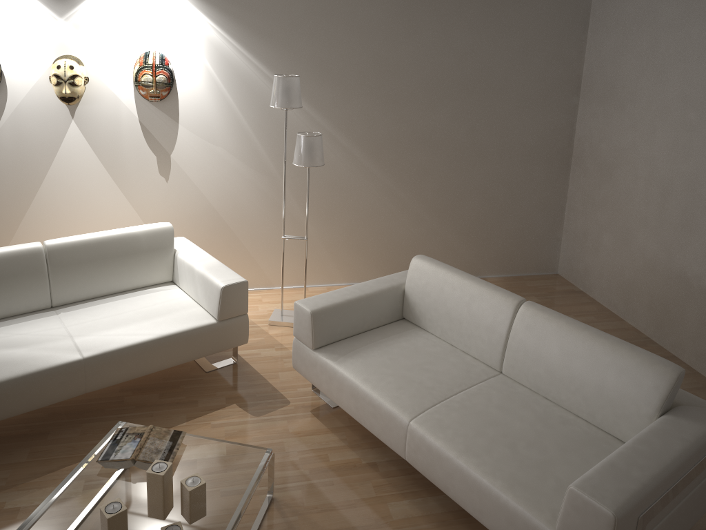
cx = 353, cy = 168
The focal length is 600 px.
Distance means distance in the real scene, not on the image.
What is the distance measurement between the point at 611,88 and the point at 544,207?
3.66 ft

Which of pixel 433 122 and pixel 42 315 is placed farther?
pixel 433 122

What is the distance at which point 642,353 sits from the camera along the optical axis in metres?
2.42

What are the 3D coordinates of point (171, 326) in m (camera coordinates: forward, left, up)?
(3.19, 0.96, -0.83)

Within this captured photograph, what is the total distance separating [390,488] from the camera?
8.68 feet

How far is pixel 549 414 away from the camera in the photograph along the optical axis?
2.56 m

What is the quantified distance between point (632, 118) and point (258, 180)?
2.71 m

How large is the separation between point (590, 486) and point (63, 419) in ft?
8.07

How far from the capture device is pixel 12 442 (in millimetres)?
2824

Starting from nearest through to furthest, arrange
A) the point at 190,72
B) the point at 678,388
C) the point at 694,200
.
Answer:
the point at 678,388 < the point at 694,200 < the point at 190,72

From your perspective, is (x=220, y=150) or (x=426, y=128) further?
(x=426, y=128)

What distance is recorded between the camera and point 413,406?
2592mm

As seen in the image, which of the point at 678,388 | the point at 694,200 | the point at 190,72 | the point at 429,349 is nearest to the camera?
the point at 678,388

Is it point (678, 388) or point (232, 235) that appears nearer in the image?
point (678, 388)

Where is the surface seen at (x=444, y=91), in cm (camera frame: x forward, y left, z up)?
(461, -70, 59)

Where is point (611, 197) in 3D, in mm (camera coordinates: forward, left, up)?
(4518, -1932, -215)

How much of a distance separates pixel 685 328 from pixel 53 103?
4.34 m

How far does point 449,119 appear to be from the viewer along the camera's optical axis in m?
4.67

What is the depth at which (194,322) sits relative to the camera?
3246 mm

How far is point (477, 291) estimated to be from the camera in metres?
3.03

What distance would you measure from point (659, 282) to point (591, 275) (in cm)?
74

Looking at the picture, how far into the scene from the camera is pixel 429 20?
4458mm

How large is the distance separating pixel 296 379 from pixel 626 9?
3.40 metres
